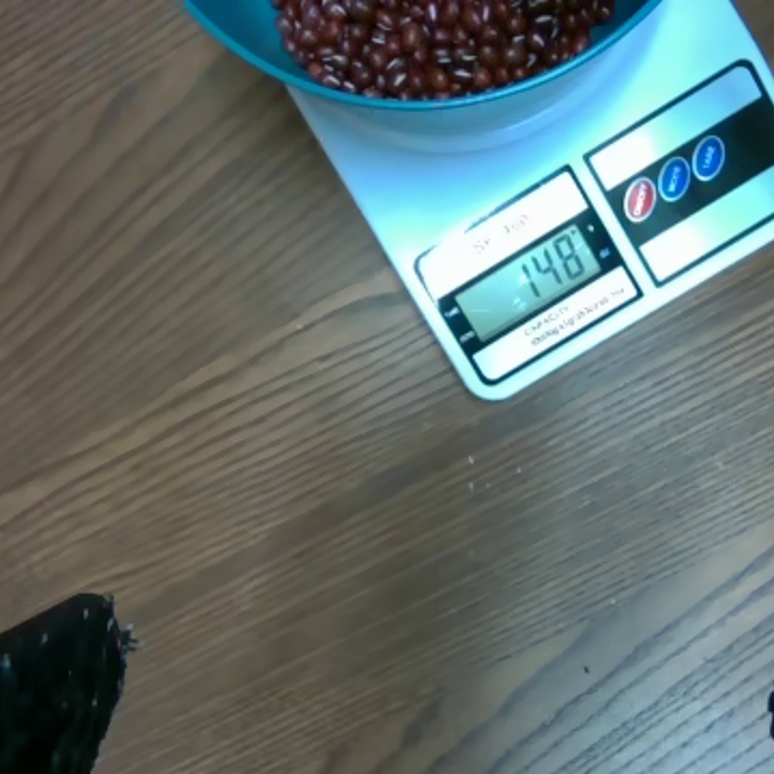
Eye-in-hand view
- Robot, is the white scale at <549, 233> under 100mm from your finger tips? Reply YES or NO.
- NO
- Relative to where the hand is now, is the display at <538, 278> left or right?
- right
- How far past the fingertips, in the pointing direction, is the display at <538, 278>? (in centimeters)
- 18.0cm
